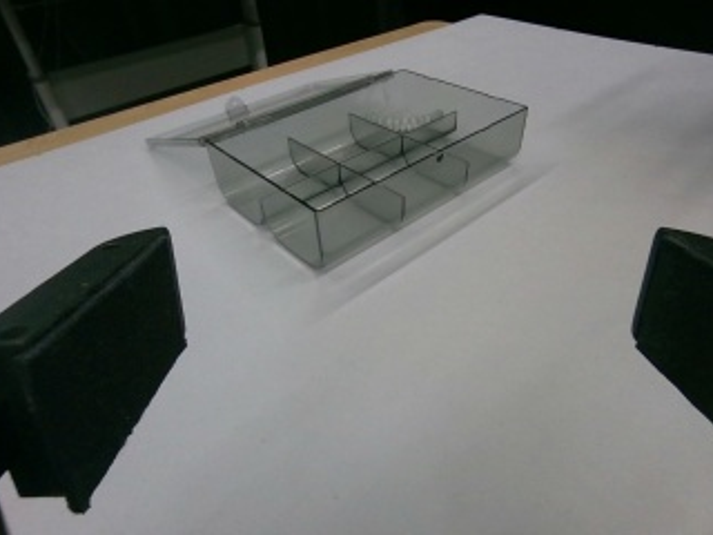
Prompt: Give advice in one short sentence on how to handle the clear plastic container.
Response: Grip it gently by its outer walls, since thin plastic can crack and its lid is open.

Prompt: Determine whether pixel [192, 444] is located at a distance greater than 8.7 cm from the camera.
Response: Yes

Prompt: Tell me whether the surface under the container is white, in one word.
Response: Yes

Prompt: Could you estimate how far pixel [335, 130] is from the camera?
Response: Approx. 38.3 cm

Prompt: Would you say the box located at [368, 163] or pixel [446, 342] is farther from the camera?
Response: The box located at [368, 163]

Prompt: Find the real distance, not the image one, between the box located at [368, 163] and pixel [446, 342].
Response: Approx. 17.6 cm

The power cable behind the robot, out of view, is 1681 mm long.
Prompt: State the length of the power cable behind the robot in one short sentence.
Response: The power cable is 1681 mm long.

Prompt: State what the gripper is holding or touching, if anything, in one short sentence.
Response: The gripper isn't holding or touching anything.

